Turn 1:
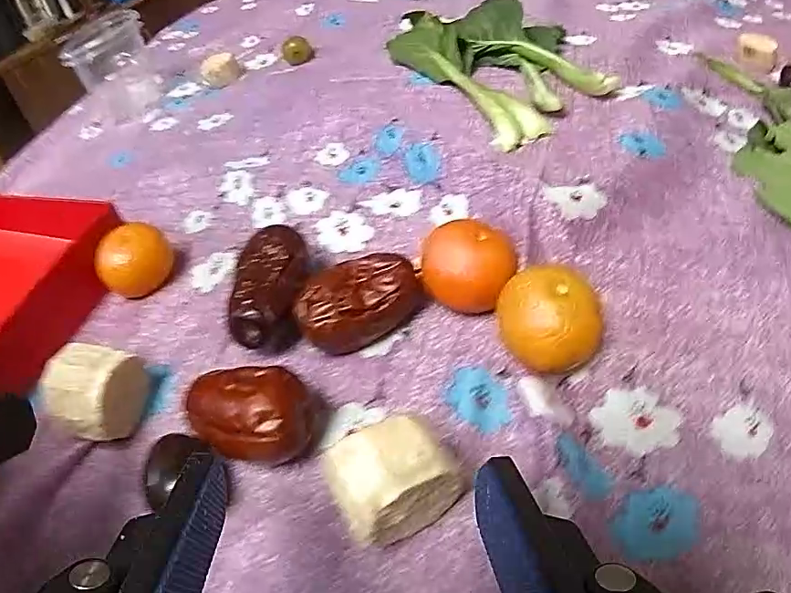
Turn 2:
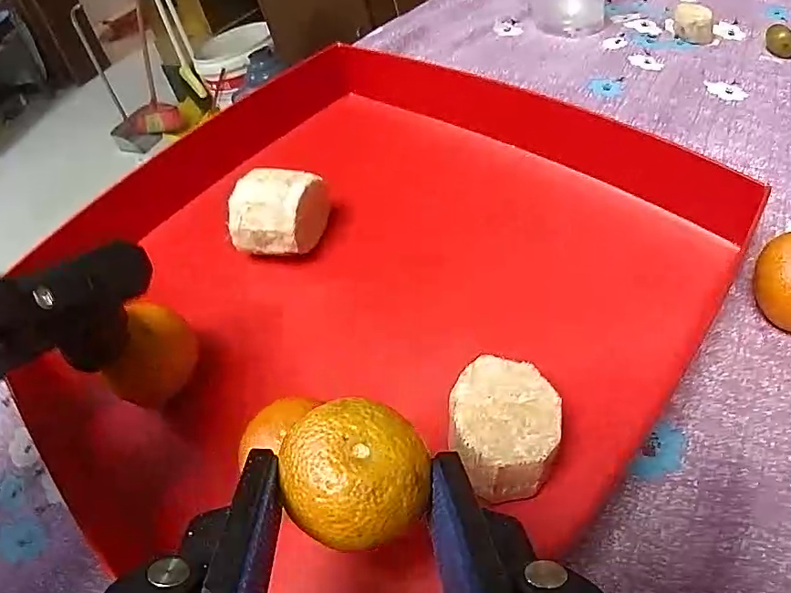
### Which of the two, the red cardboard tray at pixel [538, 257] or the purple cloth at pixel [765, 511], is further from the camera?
red cardboard tray

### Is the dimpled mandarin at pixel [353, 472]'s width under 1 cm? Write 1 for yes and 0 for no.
0

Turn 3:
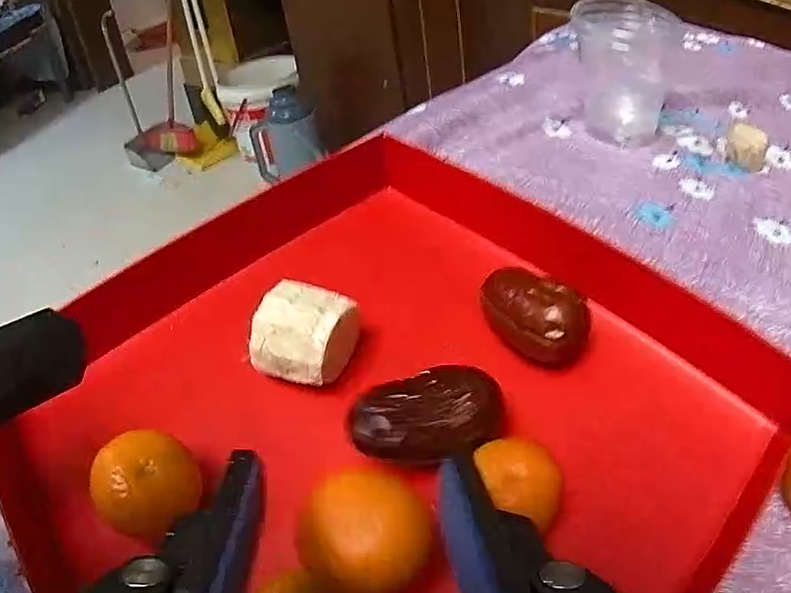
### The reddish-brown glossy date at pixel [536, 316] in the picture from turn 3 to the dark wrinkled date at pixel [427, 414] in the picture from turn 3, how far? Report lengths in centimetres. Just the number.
5.8

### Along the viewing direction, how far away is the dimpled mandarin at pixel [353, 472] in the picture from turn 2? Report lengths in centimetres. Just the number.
10.6

